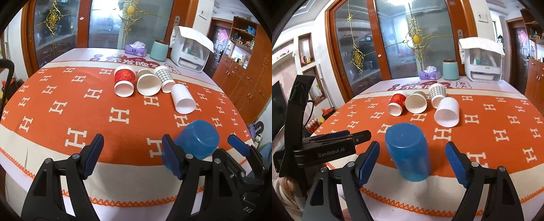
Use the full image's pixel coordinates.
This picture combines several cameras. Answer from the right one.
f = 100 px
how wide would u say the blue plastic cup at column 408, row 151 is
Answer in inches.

Best guess: 2.2 inches.

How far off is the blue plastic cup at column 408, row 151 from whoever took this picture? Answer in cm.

Maybe 12.7 centimetres.

